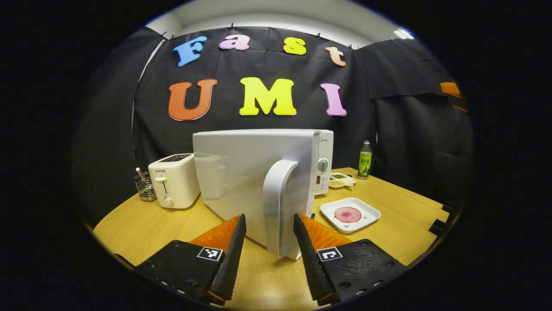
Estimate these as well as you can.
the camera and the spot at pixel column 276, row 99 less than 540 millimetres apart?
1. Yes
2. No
2.
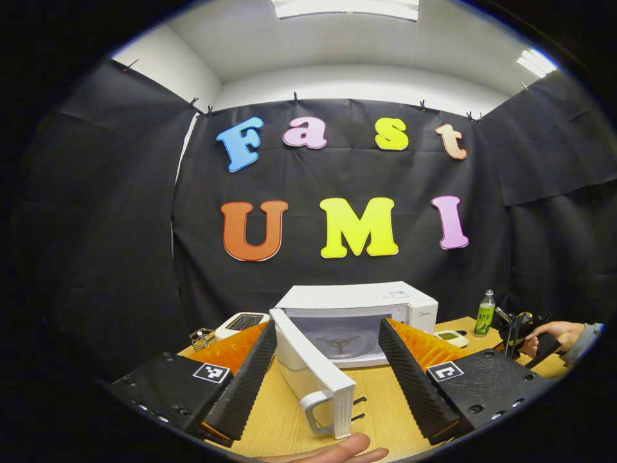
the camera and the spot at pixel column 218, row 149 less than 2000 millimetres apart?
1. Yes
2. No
1.
